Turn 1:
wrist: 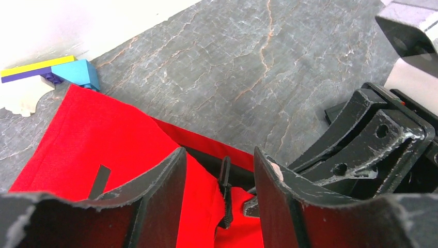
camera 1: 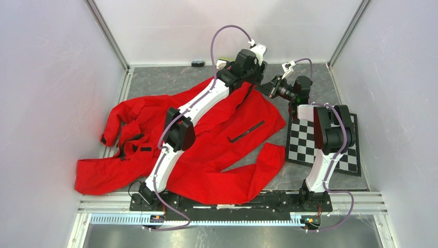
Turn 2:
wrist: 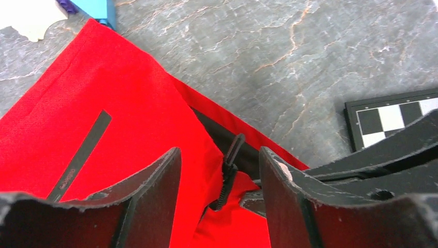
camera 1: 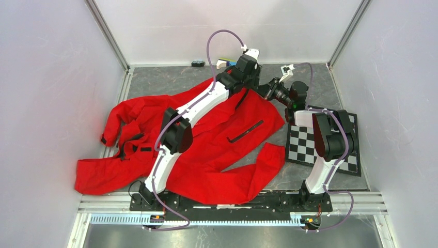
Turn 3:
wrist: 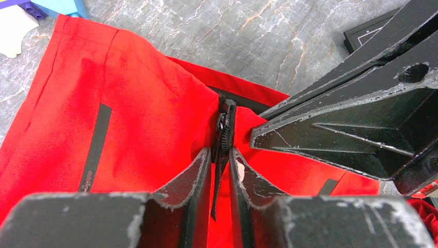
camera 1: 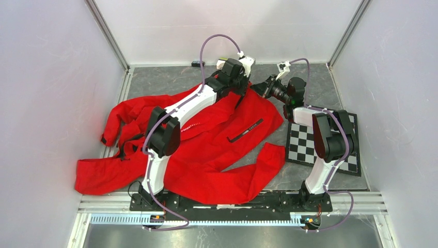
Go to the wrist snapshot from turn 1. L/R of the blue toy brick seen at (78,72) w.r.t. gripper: left
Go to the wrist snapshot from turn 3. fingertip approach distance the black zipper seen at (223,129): 0.7 cm
